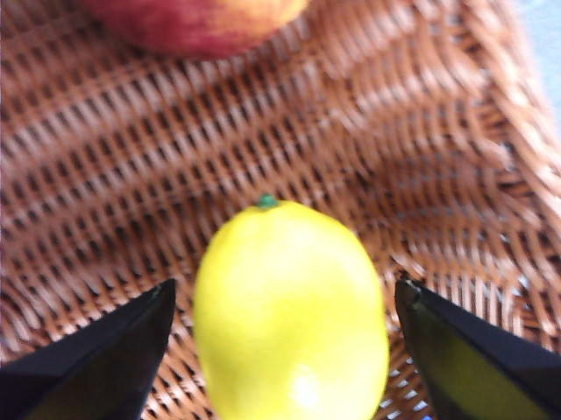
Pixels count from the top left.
**Question:** What depth would a depth sensor at the camera report for the lemon @ 290,323 (centimeters)?
**Answer:** 10.3 cm

**Question:** How far is the lemon @ 290,323 to pixel 107,200 (centimeters)?
**Answer:** 8.2 cm

**Question:** between pixel 436,165 and pixel 319,322 which is further from camera
**Answer:** pixel 436,165

**Question:** camera to pixel 107,200 distance pls
Use centimeters.
**Answer:** 14.2 cm

**Question:** how much further is pixel 333,123 than pixel 309,271 from the cam
Use centimeters.
**Answer:** 4.2 cm

**Question:** Work out how far pixel 244,86 is from the camera's viewpoint. Use centimeters.
**Answer:** 14.2 cm

